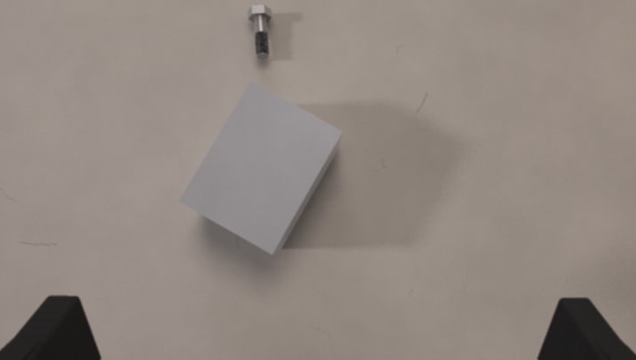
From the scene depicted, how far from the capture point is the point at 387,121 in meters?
0.19

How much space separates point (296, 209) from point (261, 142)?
2.8 cm

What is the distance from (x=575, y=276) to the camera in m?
0.18

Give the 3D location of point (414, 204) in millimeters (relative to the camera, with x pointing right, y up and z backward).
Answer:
(44, -11, -187)

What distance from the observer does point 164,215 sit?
187 mm

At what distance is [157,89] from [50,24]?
2.26 inches

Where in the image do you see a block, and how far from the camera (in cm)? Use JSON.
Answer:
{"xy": [262, 168], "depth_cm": 15.5}

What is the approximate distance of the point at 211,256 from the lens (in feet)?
0.61

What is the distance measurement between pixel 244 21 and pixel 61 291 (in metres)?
0.14

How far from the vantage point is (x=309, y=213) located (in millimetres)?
187

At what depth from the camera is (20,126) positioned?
192mm

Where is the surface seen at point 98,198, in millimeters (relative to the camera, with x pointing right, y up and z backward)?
(-97, -8, -188)

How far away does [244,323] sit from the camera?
0.597ft

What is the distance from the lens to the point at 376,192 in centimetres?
18.7

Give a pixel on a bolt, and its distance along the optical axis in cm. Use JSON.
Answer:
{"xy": [260, 28], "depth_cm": 18.8}

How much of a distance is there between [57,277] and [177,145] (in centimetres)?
7.7
